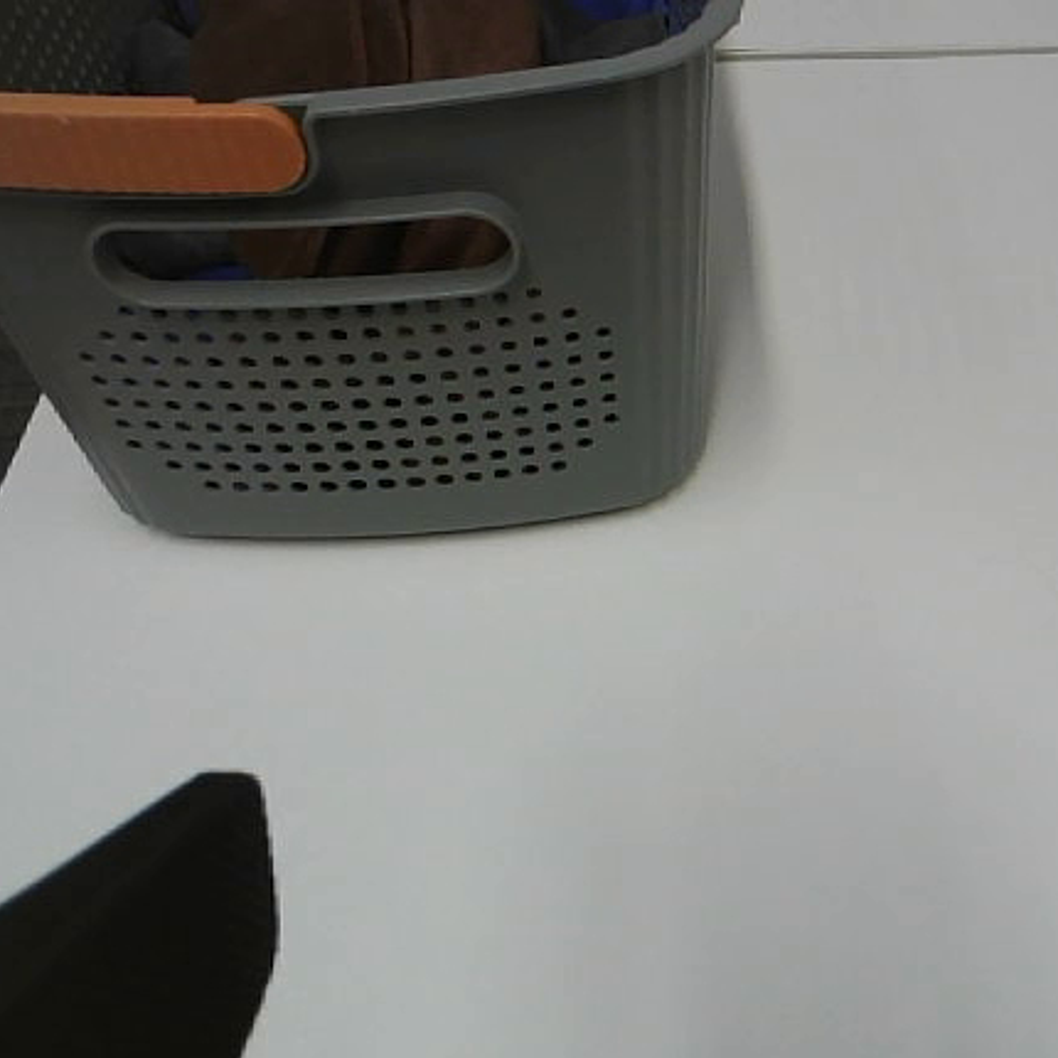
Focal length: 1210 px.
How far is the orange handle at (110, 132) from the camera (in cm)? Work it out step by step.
Real span ≈ 2.4 cm
Opposite edges: (107, 193), (112, 97)
Span in pixels = sqrt((112 - 107)^2 + (193 - 97)^2) = 96 px
Depth = focal length * real span / span in pixels = 1210 * 2.4 / 96 = 30.2 cm
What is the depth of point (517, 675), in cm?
42.3
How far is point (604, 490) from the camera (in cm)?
45.3
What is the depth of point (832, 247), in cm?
57.7
